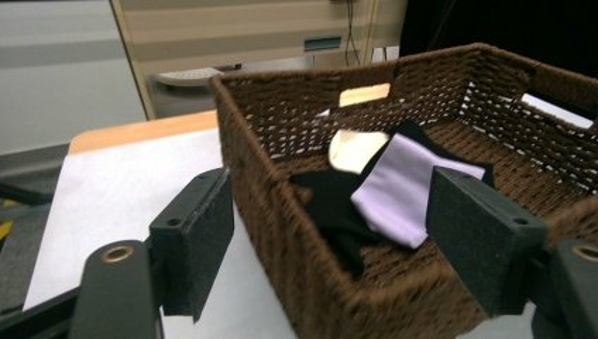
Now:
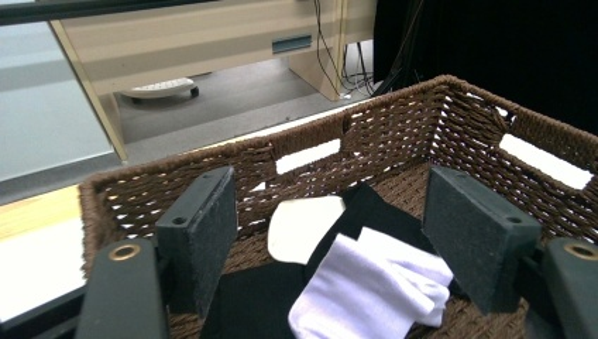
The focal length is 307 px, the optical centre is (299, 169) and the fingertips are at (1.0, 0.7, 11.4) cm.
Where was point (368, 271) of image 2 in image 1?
[418, 161]
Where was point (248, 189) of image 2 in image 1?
[317, 113]
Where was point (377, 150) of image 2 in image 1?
[417, 100]
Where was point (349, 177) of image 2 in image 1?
[392, 119]
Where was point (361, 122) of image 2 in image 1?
[408, 72]
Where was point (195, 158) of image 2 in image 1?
[285, 76]
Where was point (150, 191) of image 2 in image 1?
[249, 97]
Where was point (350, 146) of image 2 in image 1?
[397, 91]
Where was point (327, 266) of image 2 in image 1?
[384, 162]
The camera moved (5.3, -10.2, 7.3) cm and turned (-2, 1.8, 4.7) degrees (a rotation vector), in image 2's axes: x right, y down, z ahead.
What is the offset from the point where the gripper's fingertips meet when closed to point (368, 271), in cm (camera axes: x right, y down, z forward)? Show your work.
Match in image 1: (418, 161)
Lens distortion: small
Corrected for the turn = (418, 161) rotated by (2, -1.8, -4.7) degrees = (406, 141)
Shift in y = 141 − 271 = -130 px
Pixels from centre = 141 − 169 = -28 px
Depth = (focal length × move down − pixels from centre × move ahead) / shift = (307 × (-10.2) − (-28) × 7.3) / (-130) = (-3131.4 − (-204.4)) / (-130) = -2927 / (-130) = 22.5 cm
Right of the camera = (x − centre x) × depth / focal length = (368 − 299) × 22.5 / 307 = 5.1 cm
Down from the camera = (y − centre y) × depth / focal length = (271 − 169) × 22.5 / 307 = 7.5 cm
From the fingertips = (right, down, depth) − fingertips = (5.1, 7.5, 22.5) − (1.0, 0.7, 11.4) = (4.1, 6.8, 11.1) cm
Between the fingers? no
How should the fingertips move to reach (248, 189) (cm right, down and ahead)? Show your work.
Match in image 1: (317, 113)
Lens distortion: small
Corrected for the turn = (317, 113) rotated by (2, -1.8, -4.7) degrees = (302, 101)
Shift in y = 101 − 189 = -88 px
Pixels from centre = 101 − 169 = -68 px
Depth = (focal length × move down − pixels from centre × move ahead) / shift = (307 × (-10.2) − (-68) × 7.3) / (-88) = (-3131.4 − (-496.4)) / (-88) = -2635 / (-88) = 29.9 cm
Right of the camera = (x − centre x) × depth / focal length = (248 − 299) × 29.9 / 307 = -5.0 cm
Down from the camera = (y − centre y) × depth / focal length = (189 − 169) × 29.9 / 307 = 1.9 cm
From the fingertips = (right, down, depth) − fingertips = (-5.0, 1.9, 29.9) − (1.0, 0.7, 11.4) = (-6.0, 1.2, 18.5) cm
Between the fingers? no
